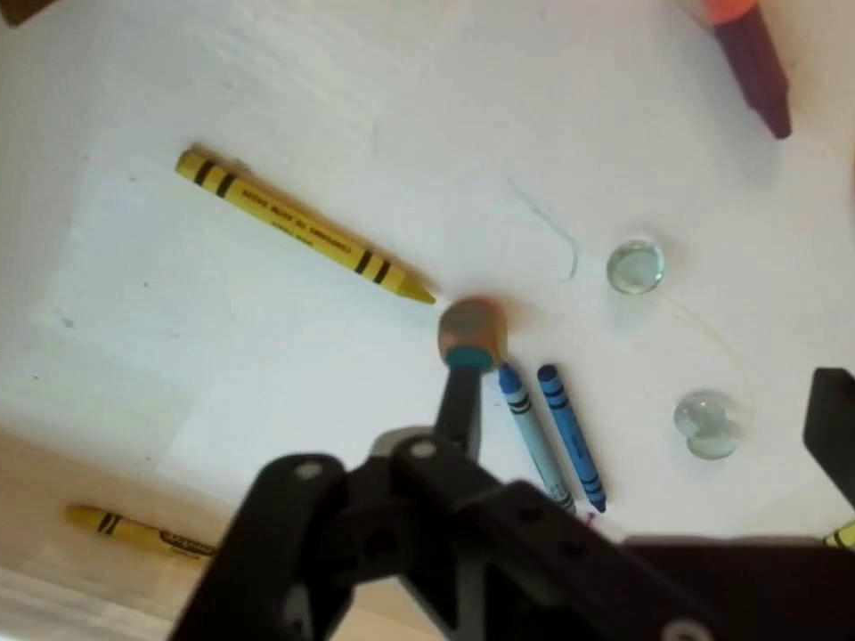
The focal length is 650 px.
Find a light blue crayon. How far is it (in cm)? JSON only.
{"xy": [535, 436], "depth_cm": 25.4}
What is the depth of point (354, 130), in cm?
18.5
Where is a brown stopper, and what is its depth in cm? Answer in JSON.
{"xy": [472, 322], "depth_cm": 21.5}
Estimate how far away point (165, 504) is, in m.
0.308
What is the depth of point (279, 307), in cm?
22.9
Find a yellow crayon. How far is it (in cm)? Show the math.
Position in the image: (301, 230)
Edge pixels: (180, 157), (433, 299)
Apparent size = √((433 − 180)² + (299 − 157)²) = 290 px
Physical size ≈ 8.5 cm
Depth = focal length × physical size ÷ apparent size = 650 × 8.5 ÷ 290 = 19.1 cm
